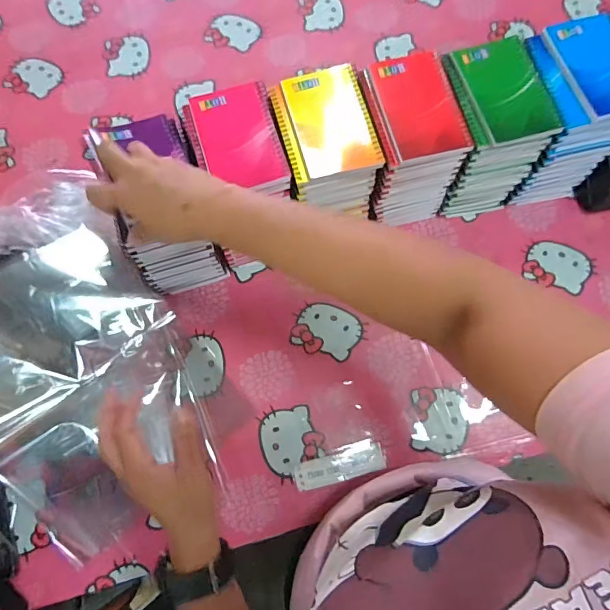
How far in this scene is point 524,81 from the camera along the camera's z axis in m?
0.500

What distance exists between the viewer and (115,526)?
18.12 inches

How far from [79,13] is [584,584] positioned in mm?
946

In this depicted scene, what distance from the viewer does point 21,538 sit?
45.2 cm

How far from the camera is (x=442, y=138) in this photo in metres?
0.479

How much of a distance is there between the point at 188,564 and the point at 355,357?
0.297 meters

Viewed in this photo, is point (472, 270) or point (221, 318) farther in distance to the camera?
point (221, 318)

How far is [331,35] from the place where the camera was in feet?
2.345

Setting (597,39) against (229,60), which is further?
(229,60)

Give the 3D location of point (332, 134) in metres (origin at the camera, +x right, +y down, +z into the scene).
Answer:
(0.030, -0.181, 0.478)

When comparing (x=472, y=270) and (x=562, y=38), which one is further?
(x=562, y=38)

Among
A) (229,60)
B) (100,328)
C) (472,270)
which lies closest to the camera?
(472,270)

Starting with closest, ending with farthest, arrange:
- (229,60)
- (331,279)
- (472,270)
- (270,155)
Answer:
(472,270) → (331,279) → (270,155) → (229,60)

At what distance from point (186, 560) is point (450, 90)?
21.40 inches

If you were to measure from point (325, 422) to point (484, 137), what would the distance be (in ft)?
1.195

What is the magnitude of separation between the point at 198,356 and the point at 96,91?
45.4cm

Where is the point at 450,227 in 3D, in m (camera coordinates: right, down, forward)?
(0.199, -0.103, 0.599)

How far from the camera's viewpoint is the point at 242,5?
73.3 cm

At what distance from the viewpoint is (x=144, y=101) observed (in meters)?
0.668

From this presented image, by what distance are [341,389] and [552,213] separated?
384 millimetres

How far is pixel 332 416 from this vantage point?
51.4 cm

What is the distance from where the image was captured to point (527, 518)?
239mm

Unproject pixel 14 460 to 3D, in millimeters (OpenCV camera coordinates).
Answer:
(-318, 170, 445)
